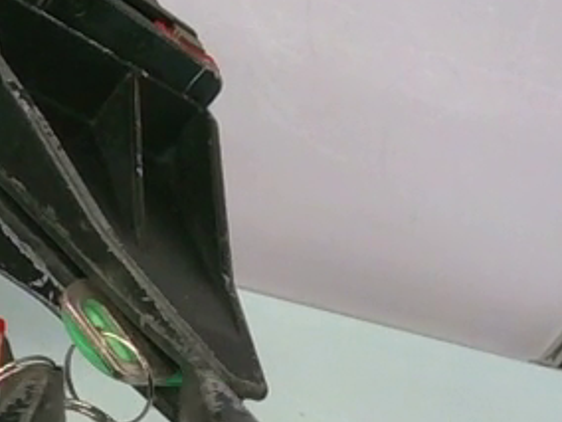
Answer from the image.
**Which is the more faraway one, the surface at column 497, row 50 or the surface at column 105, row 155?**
the surface at column 497, row 50

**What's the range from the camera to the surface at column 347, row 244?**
84.6 centimetres

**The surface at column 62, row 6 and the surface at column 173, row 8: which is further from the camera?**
the surface at column 173, row 8

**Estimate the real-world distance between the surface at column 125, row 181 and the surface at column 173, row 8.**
54.6 centimetres

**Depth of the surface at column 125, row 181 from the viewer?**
17.8 centimetres

